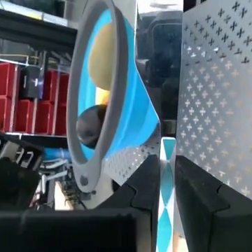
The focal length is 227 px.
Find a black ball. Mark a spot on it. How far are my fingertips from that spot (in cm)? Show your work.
Where the fingertips would meet: at (167, 167), depth ~ 11.0 cm
Black ball: at (89, 125), depth ~ 26.9 cm
Ahead = object depth - fingertip depth = 26.9 - 11.0 = 15.9 cm
Right of the fingertips ~ -7.8 cm
Down from the fingertips ~ -2.2 cm
Total distance = sqrt(ahead**2 + right**2 + down**2) = sqrt(15.9**2 + (-7.8)**2 + (-2.2)**2) = 17.8 cm
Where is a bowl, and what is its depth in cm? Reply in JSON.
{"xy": [130, 105], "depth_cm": 20.7}
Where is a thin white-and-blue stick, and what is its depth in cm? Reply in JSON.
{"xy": [165, 168], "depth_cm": 10.1}
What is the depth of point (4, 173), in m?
0.178
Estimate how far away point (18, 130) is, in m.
3.860
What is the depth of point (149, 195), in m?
0.067
